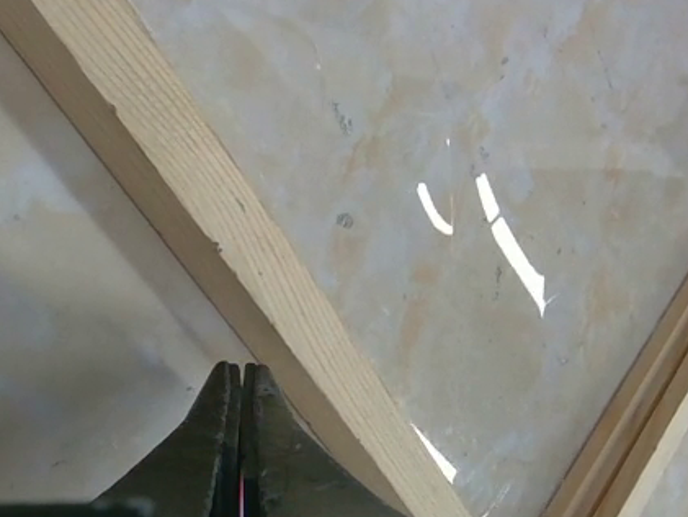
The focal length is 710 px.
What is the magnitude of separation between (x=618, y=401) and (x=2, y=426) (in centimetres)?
23.4

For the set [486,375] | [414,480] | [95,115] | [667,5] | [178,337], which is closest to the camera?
[95,115]

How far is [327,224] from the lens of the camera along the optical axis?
182 millimetres

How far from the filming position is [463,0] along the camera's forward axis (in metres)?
0.209

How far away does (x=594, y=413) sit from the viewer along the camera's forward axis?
0.282 metres

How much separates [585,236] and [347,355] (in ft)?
0.421

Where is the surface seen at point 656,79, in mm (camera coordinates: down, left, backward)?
(-67, -115, -286)

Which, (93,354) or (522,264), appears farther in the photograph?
(522,264)

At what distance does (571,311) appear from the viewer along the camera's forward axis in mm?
264

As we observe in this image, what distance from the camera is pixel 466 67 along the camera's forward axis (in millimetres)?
213

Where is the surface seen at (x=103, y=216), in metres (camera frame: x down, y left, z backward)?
(-0.009, 0.050, -0.141)

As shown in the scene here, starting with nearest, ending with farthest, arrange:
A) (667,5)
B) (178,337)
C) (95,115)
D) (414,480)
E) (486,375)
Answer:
(95,115) < (178,337) < (414,480) < (486,375) < (667,5)

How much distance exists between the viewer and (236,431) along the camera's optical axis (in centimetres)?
10.6

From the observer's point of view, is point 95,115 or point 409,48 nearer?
point 95,115

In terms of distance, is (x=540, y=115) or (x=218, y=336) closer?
(x=218, y=336)

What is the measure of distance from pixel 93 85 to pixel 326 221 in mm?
74

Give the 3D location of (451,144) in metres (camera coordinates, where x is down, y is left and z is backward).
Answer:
(-0.032, -0.030, -0.211)

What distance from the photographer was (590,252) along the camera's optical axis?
26.9 centimetres

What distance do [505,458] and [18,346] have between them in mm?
173

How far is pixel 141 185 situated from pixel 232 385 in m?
0.044

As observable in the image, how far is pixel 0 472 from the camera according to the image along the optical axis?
13.0 cm

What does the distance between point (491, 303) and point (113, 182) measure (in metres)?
0.133

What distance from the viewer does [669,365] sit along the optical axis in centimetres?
29.8
